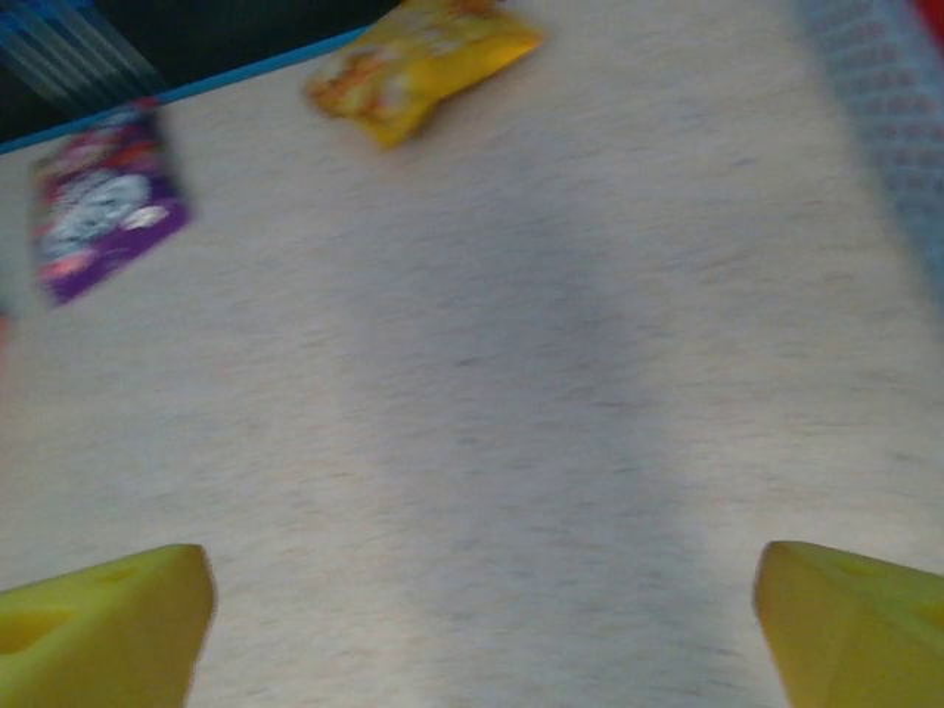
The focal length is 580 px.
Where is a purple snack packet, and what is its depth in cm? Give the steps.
Location: (109, 199)
Endpoints: (34, 244), (164, 157)
Span in pixels = √((164 − 34)² + (244 − 157)²) = 156 px
Real span ≈ 12.7 cm
Depth = focal length × real span / span in pixels = 580 × 12.7 / 156 = 47.2 cm
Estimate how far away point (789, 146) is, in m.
0.301
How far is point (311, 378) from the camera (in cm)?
35.0
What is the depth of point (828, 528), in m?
0.234
